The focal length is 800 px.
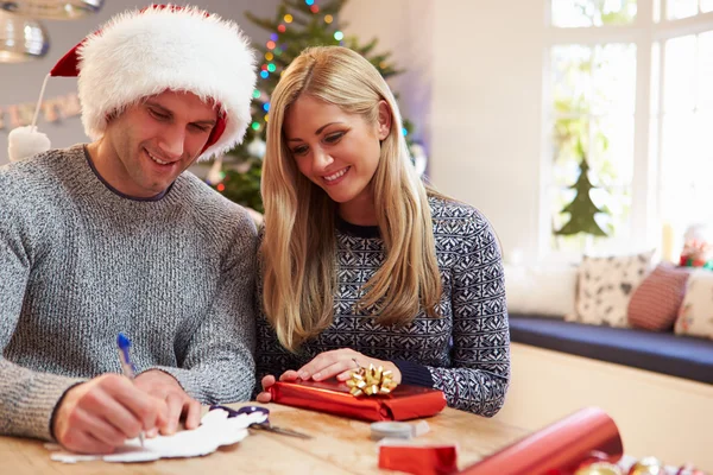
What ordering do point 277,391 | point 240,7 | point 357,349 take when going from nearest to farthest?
point 277,391
point 357,349
point 240,7

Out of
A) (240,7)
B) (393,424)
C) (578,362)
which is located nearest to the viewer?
(393,424)

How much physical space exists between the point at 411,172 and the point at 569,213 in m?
3.54

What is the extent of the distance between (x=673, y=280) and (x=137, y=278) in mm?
3231

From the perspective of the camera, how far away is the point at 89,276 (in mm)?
1656

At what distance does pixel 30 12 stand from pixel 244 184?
240cm

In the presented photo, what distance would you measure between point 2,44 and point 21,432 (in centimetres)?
222

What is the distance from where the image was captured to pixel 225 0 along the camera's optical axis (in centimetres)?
634

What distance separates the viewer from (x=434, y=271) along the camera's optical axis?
1883 mm

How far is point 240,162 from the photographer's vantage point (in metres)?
5.32

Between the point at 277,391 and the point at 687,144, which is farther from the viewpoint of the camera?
the point at 687,144

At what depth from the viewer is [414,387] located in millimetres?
1471

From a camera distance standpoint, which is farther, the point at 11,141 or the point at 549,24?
the point at 549,24

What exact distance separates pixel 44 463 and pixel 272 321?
0.78 meters

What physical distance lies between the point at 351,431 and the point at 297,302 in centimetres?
58

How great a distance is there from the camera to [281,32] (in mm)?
5355

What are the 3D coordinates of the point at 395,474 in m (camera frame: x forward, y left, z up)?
(1.09, -0.05, -0.32)

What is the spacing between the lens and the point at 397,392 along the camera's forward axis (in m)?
1.42

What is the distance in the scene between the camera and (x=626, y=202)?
5242mm

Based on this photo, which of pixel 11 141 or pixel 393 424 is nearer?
pixel 393 424

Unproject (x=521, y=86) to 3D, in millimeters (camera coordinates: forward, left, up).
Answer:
(5410, -1118, 1029)

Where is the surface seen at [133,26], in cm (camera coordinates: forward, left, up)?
(178, 50, 47)

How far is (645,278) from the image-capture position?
435 centimetres
